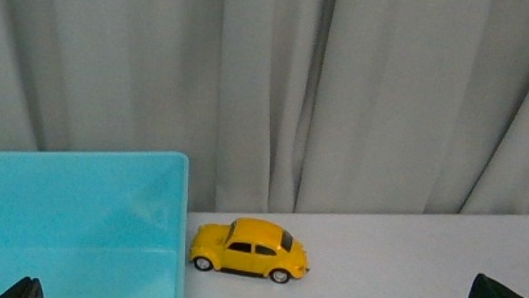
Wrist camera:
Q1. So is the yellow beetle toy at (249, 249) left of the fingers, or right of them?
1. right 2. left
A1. 1

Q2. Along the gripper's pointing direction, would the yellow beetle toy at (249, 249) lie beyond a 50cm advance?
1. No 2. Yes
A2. 1

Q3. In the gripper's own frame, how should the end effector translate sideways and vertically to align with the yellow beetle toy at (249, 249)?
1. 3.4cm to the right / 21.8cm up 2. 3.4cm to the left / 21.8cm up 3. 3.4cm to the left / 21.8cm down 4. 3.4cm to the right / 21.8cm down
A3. 4

